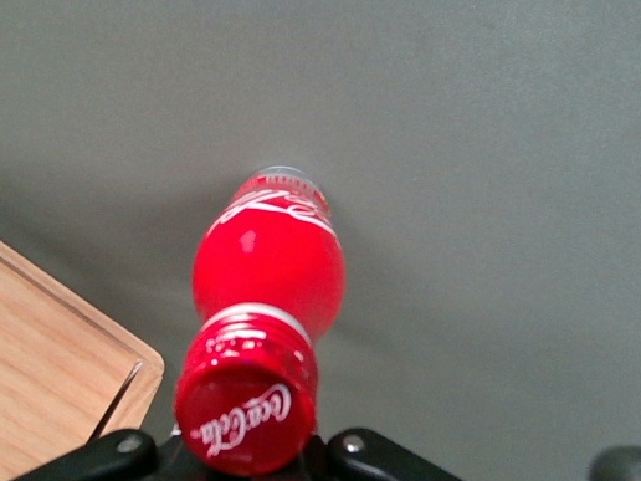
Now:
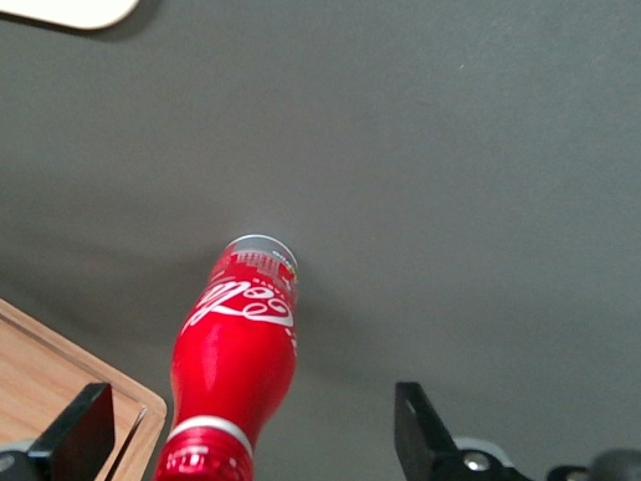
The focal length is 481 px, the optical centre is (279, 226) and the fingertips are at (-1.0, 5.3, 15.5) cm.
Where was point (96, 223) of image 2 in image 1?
[97, 142]
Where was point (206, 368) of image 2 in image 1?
[247, 262]
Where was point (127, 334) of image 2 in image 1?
[125, 277]
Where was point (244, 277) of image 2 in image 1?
[280, 188]
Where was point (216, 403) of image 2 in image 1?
[265, 291]
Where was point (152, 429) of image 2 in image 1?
[147, 385]
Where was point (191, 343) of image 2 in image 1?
[224, 238]
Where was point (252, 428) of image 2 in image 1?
[311, 329]
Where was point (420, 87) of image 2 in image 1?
[482, 4]
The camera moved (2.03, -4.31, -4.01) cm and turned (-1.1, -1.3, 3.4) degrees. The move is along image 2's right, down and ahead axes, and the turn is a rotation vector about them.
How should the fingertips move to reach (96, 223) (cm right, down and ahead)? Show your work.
In image 1: (97, 142)
Lens distortion: small
Corrected for the turn = (97, 142) rotated by (1.1, 1.3, -3.4) degrees = (104, 144)
Parallax in y = 144 - 223 = -79 px
Pixels from centre = 144 - 226 = -82 px
Depth = (focal length · move down - pixels from centre · move ahead) / parallax = (481 · (-4.31) - (-82) · (-4.01)) / (-79) = (-2073.11 - 328.82) / (-79) = -2401.93 / (-79) = 30.4 cm
Right of the camera = (x - centre x) · depth / focal length = (96 - 279) · 30.4 / 481 = -11.6 cm
Down from the camera = (y - centre y) · depth / focal length = (223 - 226) · 30.4 / 481 = -0.2 cm
From the fingertips = (right, down, depth) - fingertips = (-11.6, -0.2, 30.4) - (-1.0, 5.3, 15.5) = (-10.6, -5.5, 14.9) cm
If I closed now, would that point be between the fingertips? no
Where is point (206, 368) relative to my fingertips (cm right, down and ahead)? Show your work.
In image 1: (247, 262)
Lens distortion: small
Corrected for the turn = (247, 262) rotated by (1.1, 1.3, -3.4) degrees = (260, 254)
Parallax in y = 254 - 368 = -114 px
Pixels from centre = 254 - 226 = 28 px
Depth = (focal length · move down - pixels from centre · move ahead) / parallax = (481 · (-4.31) - 28 · (-4.01)) / (-114) = (-2073.11 - (-112.28)) / (-114) = -1960.83 / (-114) = 17.2 cm
Right of the camera = (x - centre x) · depth / focal length = (206 - 279) · 17.2 / 481 = -2.6 cm
Down from the camera = (y - centre y) · depth / focal length = (368 - 226) · 17.2 / 481 = 5.1 cm
From the fingertips = (right, down, depth) - fingertips = (-2.6, 5.1, 17.2) - (-1.0, 5.3, 15.5) = (-1.6, -0.2, 1.7) cm
If I closed now, would that point be between the fingertips? no
